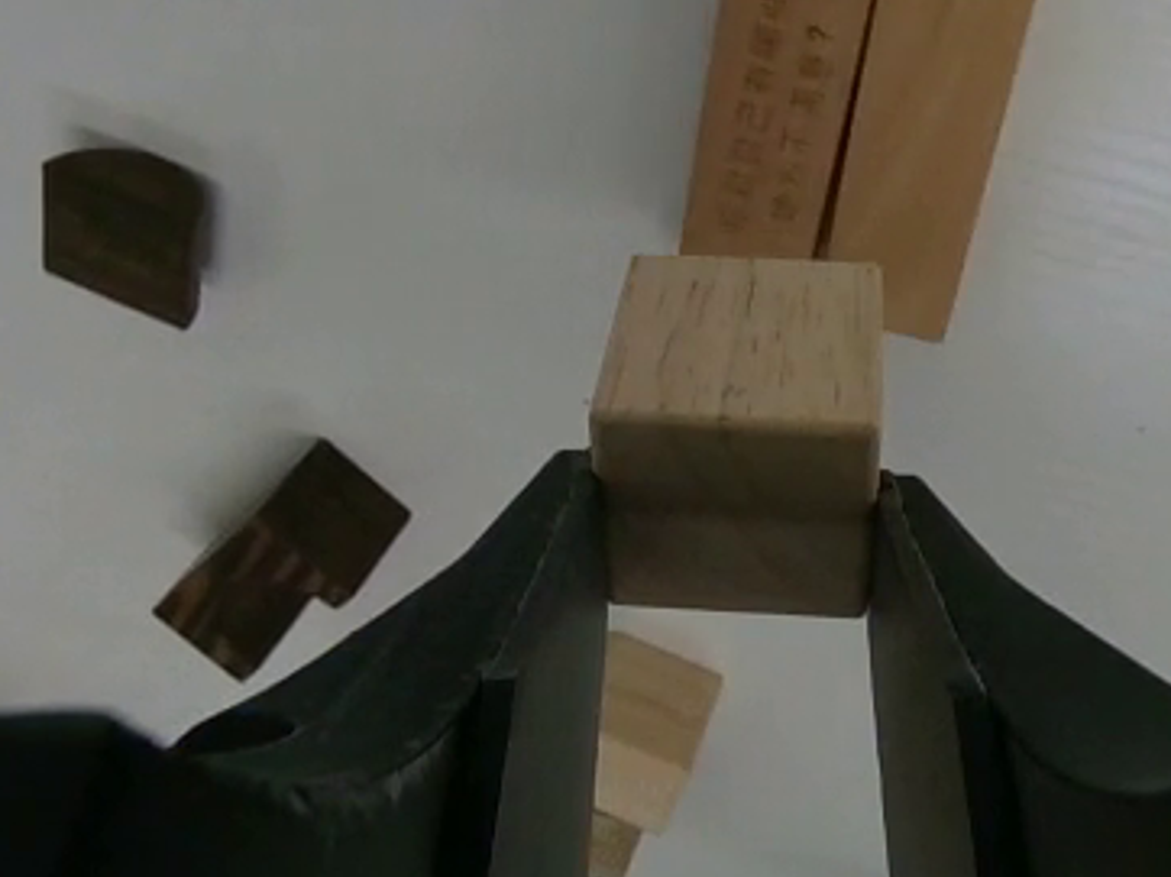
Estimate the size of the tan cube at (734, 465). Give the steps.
Real size ≈ 3.9 cm
Opposite edges: (728, 611), (744, 259)
Size in the image = √((744 - 728)² + (611 - 259)²) = 352 px
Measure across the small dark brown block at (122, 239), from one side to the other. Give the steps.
Real size ≈ 3.3 cm
Opposite edges: (117, 303), (129, 151)
Size in the image = √((129 - 117)² + (303 - 151)²) = 152 px
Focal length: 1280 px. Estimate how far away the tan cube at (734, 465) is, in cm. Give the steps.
Distance = focal length · real size / size in the image = 1280 · 3.9 / 352 = 14.2 cm
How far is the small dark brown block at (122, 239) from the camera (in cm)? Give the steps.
Distance = focal length · real size / size in the image = 1280 · 3.3 / 152 = 27.8 cm
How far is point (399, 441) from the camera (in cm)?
30.4
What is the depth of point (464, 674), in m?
0.082
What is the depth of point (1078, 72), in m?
0.214
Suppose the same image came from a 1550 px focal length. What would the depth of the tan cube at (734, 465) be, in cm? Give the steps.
Distance = focal length · real size / size in the image = 1550 · 3.9 / 352 = 17.2 cm
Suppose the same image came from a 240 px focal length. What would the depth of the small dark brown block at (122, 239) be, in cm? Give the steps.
Distance = focal length · real size / size in the image = 240 · 3.3 / 152 = 5.2 cm
